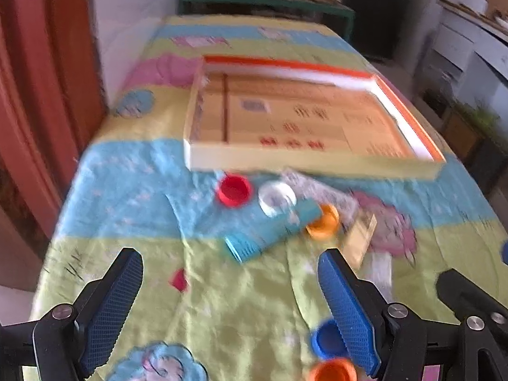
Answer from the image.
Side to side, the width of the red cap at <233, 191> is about 1.2 inches.
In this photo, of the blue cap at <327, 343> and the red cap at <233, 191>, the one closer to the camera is the blue cap.
